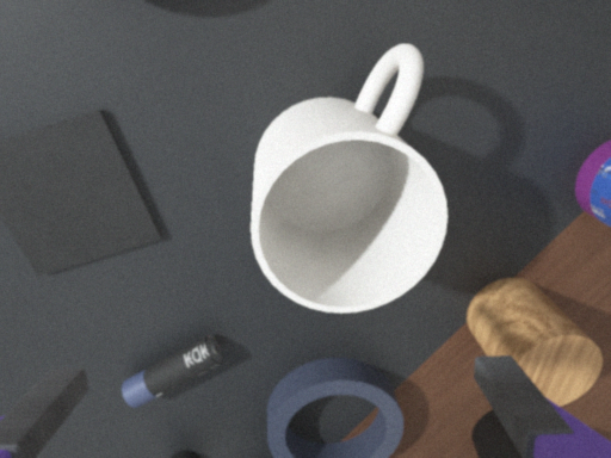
Operator: What distance separates the mug at [347, 197] from the camera? [inches] Digits only.
Robot: 11.3
Operator: How far is the cylinder at [535, 338] from where the picture was taken? [inches] Digits only.
Robot: 10.7
Operator: What distance separates the spot at [530, 348] from the camera? [inches] Digits only.
Robot: 10.6
Operator: How far is the spot at [61, 438] from me, looking through this camera? [inches] Digits only.
Robot: 13.9
Operator: what is distance of the spot at [12, 137] to the camera
[inches] Digits only.
Robot: 10.2
